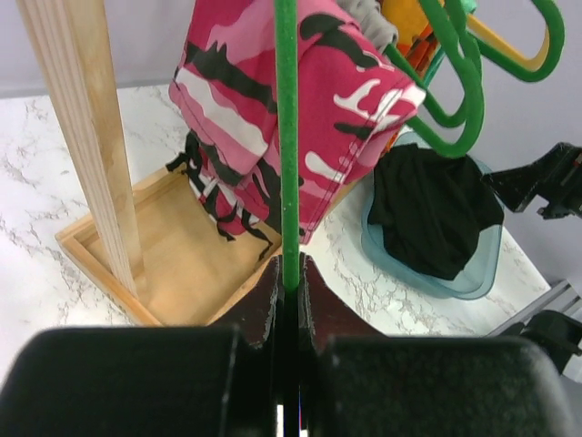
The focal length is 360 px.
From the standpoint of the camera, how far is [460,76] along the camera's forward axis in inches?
9.96

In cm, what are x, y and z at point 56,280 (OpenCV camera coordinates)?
(-32.6, 8.3, 47.9)

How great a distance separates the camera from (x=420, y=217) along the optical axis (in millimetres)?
606

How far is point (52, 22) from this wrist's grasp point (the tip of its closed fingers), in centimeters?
15.0

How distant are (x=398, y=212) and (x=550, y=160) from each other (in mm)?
249

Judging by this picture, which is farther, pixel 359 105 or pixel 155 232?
pixel 155 232

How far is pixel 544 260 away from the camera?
820 mm

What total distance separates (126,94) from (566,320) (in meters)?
0.844

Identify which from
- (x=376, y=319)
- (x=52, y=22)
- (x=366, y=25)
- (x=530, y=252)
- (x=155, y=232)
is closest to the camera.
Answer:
(x=52, y=22)

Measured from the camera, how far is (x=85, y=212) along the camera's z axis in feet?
1.756

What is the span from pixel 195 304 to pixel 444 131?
0.775 metres

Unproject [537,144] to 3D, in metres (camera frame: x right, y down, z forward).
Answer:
(0.529, -0.166, 0.772)

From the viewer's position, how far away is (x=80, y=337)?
34 millimetres

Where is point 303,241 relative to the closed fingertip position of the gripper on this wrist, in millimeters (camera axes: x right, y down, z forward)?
(10, 7, 271)

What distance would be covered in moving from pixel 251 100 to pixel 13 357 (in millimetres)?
416

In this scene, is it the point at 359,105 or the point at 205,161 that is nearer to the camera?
the point at 359,105

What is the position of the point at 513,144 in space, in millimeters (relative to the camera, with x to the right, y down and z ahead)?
(500, -174, 813)

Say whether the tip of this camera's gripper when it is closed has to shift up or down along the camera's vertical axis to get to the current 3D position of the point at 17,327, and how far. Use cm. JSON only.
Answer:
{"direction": "down", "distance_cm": 11.5}

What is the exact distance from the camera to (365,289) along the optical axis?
2.036 ft

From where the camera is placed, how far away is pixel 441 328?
0.629m

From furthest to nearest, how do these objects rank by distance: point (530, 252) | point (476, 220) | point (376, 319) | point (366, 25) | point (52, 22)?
point (530, 252) → point (476, 220) → point (376, 319) → point (366, 25) → point (52, 22)

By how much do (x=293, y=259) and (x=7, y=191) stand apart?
1.933ft

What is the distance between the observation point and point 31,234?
498mm

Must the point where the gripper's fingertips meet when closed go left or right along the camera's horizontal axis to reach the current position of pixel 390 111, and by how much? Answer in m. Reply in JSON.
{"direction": "right", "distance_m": 0.079}

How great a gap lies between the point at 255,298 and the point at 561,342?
1.914 ft

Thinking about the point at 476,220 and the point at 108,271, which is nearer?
the point at 108,271

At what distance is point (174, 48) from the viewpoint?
0.702 m
